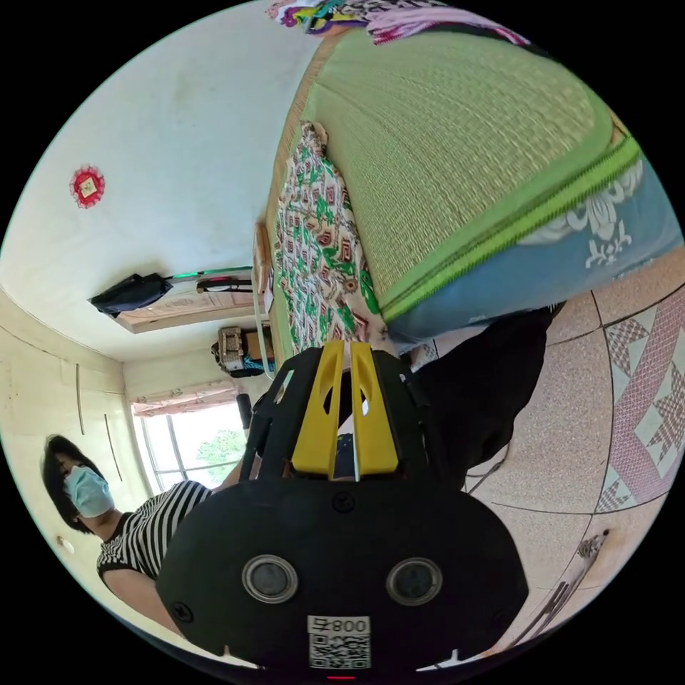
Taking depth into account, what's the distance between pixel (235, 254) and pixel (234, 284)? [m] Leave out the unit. 0.267
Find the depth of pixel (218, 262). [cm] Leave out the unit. 127.0
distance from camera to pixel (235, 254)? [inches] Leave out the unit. 49.4
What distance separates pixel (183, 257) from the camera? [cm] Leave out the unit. 104.8
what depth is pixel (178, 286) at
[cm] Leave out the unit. 128.5
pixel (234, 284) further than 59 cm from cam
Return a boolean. true
